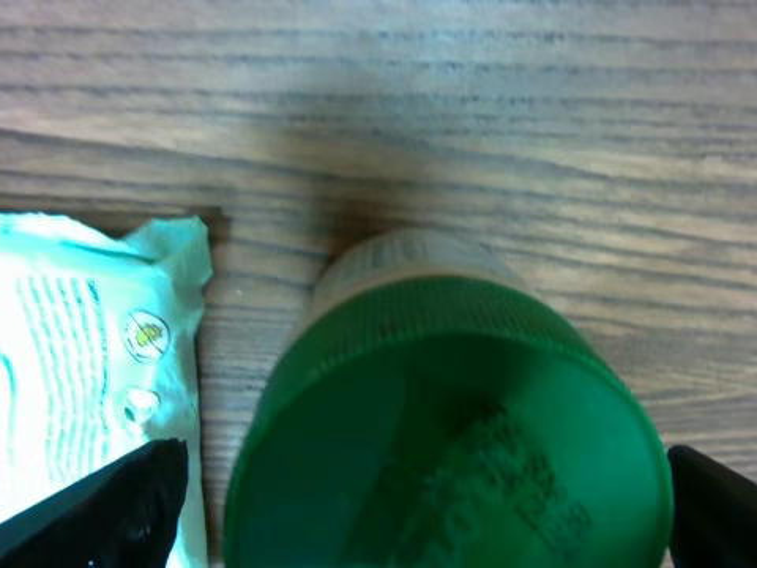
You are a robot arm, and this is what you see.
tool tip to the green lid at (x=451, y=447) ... 1.1in
